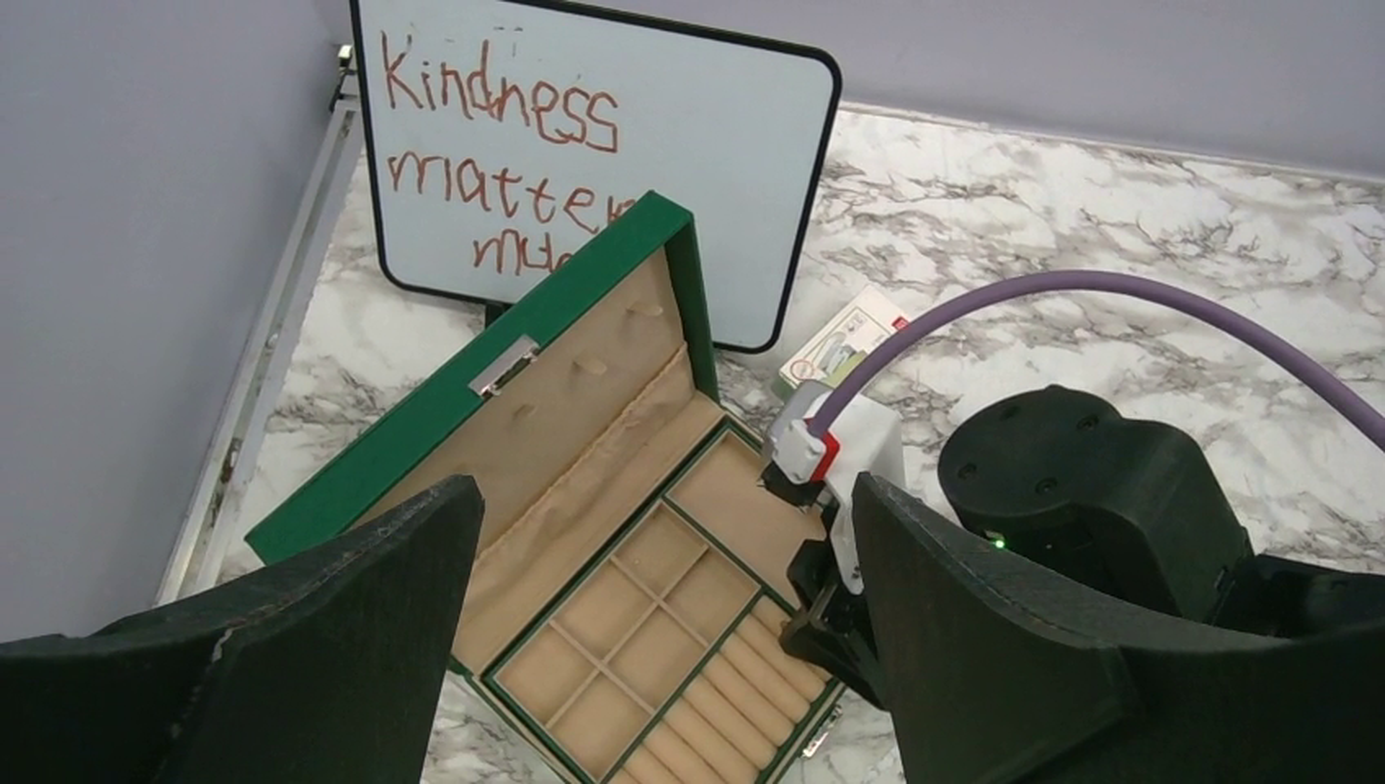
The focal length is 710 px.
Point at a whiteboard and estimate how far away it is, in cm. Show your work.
Location: (685, 147)
Edge pixels: (365, 122), (812, 205)
Apparent span = √((812 − 365)² + (205 − 122)²) = 455 px
Real span ≈ 29.7 cm
Distance from the camera = focal length × real span ÷ apparent span = 710 × 29.7 ÷ 455 = 46.3 cm
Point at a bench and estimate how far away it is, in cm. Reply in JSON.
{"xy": [1062, 211], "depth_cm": 64.2}
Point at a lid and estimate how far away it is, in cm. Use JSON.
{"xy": [474, 389], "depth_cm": 28.4}
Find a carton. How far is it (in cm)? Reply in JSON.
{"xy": [840, 337], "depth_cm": 52.7}
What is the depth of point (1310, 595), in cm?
21.1
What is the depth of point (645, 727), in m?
0.396
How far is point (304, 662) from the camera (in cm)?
8.1
